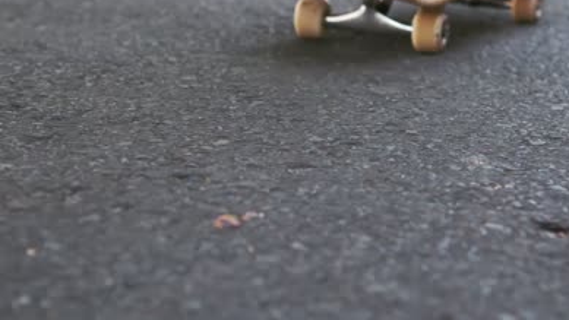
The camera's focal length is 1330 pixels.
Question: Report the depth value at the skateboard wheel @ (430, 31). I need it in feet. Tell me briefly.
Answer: Roughly 5.5 feet.

